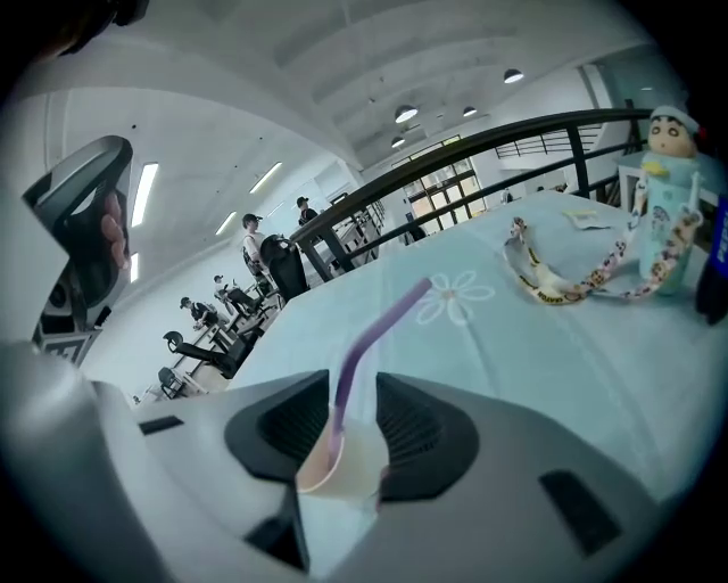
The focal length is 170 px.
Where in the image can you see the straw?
[370, 331]

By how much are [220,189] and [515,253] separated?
596.3cm

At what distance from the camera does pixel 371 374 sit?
251mm

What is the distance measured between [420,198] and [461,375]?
8158mm

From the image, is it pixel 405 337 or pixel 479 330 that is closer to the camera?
pixel 479 330

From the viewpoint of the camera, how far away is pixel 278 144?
349.4cm

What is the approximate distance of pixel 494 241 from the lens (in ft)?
1.12

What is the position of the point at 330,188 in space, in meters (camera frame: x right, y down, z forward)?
(-0.854, -3.167, 4.870)

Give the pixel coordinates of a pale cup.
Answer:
(348, 462)

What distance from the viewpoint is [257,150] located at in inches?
129.47

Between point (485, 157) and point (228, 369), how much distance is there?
8486 millimetres

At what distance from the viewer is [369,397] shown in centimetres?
21.9

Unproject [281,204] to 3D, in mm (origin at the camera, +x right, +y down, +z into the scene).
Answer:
(-2437, -2741, 4907)

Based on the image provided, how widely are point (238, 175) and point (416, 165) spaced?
5421 millimetres

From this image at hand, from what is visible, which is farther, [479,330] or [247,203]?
[247,203]

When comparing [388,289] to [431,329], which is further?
[388,289]

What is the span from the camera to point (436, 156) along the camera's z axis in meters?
0.55

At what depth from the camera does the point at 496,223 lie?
398 mm

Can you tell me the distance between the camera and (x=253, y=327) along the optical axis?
102.1cm
